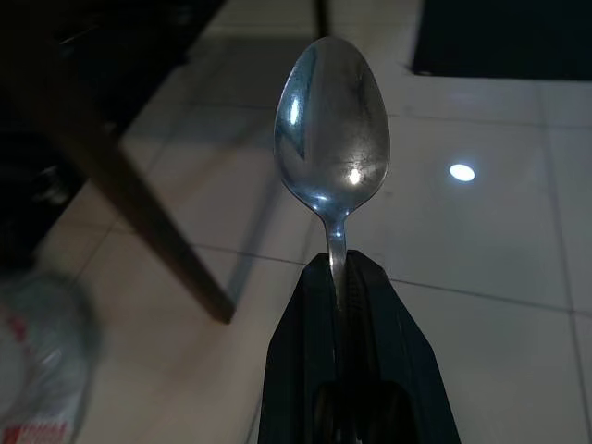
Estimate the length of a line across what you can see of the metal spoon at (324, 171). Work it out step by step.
Actual size ≈ 3.6 cm
Endpoints: (280, 173), (387, 169)
Size in the image = √((387 − 280)² + (173 − 169)²) = 107 px
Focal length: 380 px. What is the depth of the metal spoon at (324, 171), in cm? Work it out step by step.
Distance from the camera = focal length × actual size / size in the image = 380 × 3.6 / 107 = 12.8 cm
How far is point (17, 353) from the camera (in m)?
0.648
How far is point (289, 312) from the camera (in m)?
0.087
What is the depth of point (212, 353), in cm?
77.3
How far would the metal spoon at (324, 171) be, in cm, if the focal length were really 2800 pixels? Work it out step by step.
Distance from the camera = focal length × actual size / size in the image = 2800 × 3.6 / 107 = 94.2 cm
